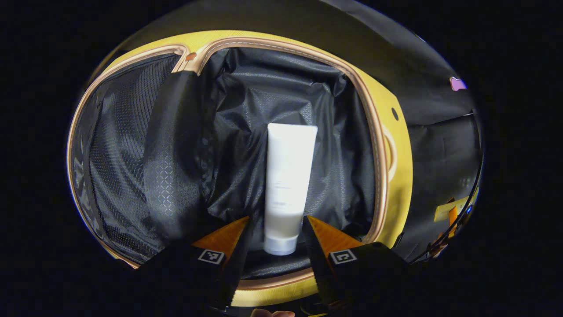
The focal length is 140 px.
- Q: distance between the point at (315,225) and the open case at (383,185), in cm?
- 9.8 cm
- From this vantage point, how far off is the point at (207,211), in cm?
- 12.6 cm
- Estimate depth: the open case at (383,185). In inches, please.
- 5.1 in
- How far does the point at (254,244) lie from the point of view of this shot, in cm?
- 13.9 cm
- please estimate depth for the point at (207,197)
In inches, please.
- 5.1 in
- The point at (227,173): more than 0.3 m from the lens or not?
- no
